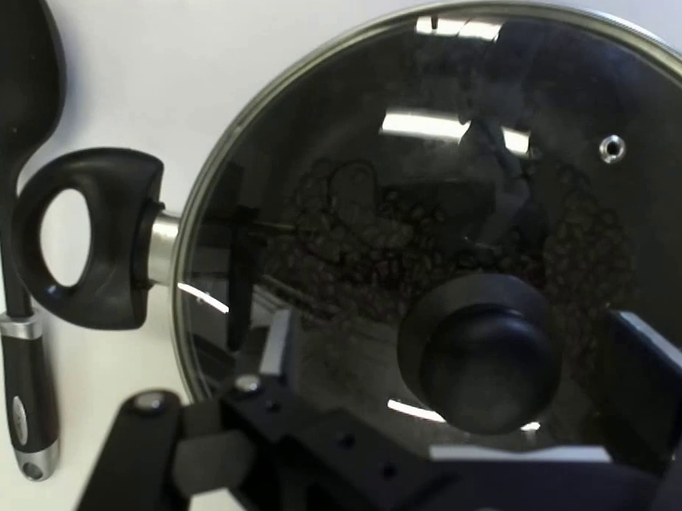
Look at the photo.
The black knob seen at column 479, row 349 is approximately 5 centimetres in width.
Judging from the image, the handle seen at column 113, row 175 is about 8 centimetres long.
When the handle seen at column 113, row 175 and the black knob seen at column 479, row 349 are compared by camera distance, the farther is the handle.
